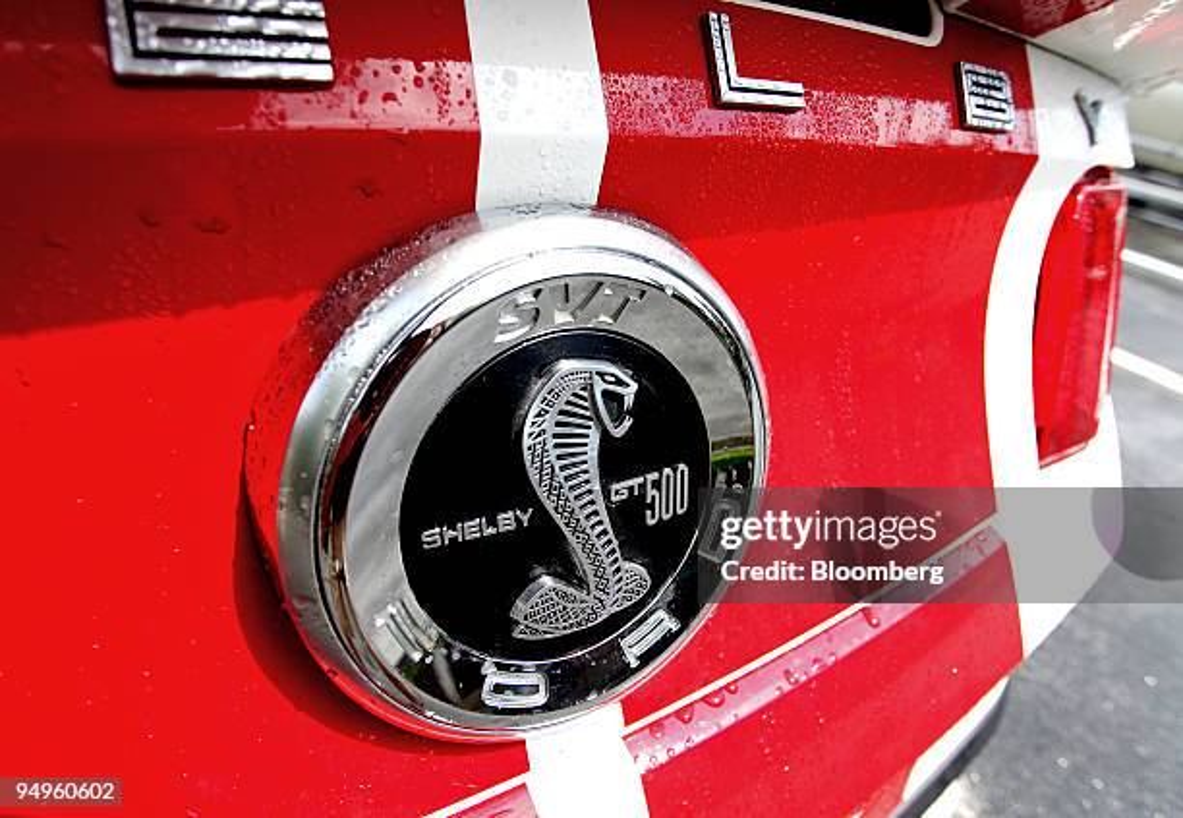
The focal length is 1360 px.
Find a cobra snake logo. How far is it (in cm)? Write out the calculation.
Location: (577, 497)
Opposite edges: (575, 631), (580, 360)
Size in pixels = sqrt((580 - 575)^2 + (631 - 360)^2) = 271 px
True size ≈ 8.0 cm
Depth = focal length * true size / size in pixels = 1360 * 8.0 / 271 = 40.1 cm
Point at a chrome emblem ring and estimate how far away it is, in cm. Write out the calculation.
Location: (505, 467)
Opposite edges: (354, 695), (656, 231)
Size in pixels = sqrt((656 - 354)^2 + (695 - 231)^2) = 554 px
True size ≈ 15.8 cm
Depth = focal length * true size / size in pixels = 1360 * 15.8 / 554 = 38.8 cm
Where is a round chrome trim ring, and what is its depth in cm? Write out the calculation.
Location: (414, 389)
Opposite edges: (314, 652), (623, 219)
Size in pixels = sqrt((623 - 314)^2 + (652 - 219)^2) = 532 px
True size ≈ 14.5 cm
Depth = focal length * true size / size in pixels = 1360 * 14.5 / 532 = 37.1 cm
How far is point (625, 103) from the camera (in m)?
0.397
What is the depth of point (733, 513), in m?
0.454
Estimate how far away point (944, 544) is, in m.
0.562
